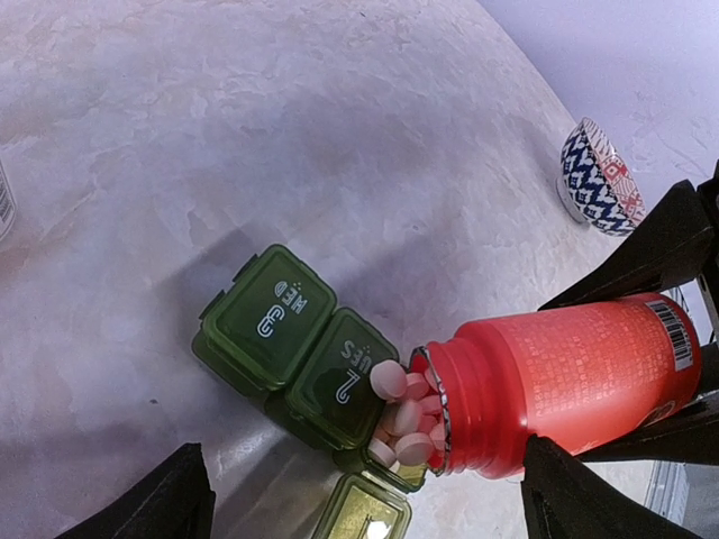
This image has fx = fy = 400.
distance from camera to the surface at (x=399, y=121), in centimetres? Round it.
Approx. 23 centimetres
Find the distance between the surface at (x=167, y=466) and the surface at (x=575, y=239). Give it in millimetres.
Approx. 337 millimetres
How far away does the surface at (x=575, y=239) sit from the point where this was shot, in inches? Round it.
Approx. 12 inches
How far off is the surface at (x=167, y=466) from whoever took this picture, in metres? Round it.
Approx. 0.08 metres
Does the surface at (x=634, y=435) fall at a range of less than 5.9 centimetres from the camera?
No
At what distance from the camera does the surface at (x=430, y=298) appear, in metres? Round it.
Approx. 0.18 metres
